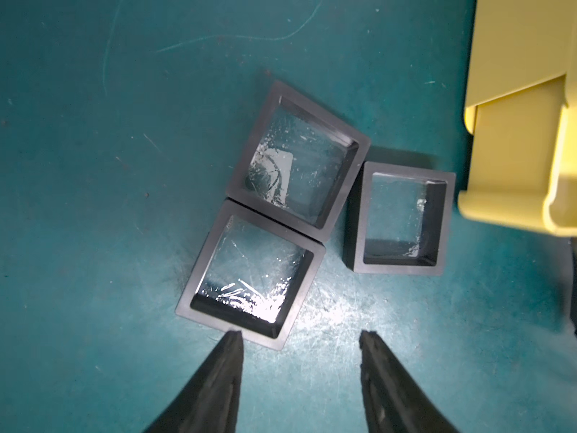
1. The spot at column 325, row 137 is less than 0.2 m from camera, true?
yes
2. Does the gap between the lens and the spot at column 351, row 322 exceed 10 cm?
yes
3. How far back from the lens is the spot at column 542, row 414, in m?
0.220 m
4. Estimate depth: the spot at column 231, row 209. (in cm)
14.5 cm
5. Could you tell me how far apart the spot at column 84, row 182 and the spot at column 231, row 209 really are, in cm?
8.4 cm
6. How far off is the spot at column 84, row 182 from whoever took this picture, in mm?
145 mm
